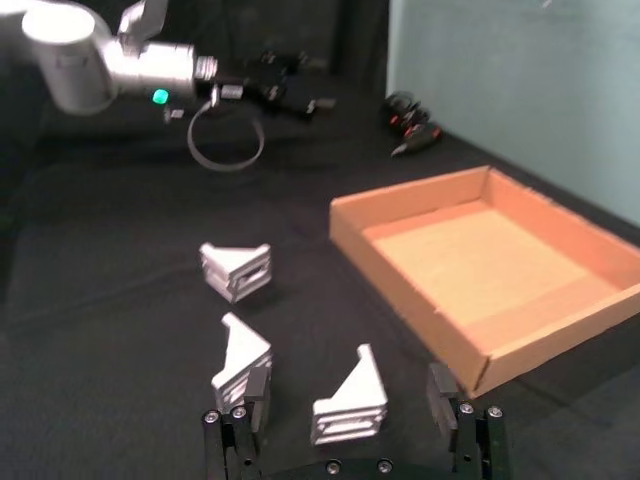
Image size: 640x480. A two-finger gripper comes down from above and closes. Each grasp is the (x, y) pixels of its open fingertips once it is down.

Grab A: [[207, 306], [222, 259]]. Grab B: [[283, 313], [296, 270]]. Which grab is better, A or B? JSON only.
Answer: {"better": "A", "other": "misses"}

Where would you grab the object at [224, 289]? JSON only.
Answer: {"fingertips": [[190, 281], [281, 281]]}

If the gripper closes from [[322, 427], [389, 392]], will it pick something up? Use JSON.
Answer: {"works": false, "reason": "finger_hits_object"}

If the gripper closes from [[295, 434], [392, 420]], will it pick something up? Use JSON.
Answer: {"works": true}

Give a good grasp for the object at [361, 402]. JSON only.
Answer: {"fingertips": [[305, 408], [395, 425]]}

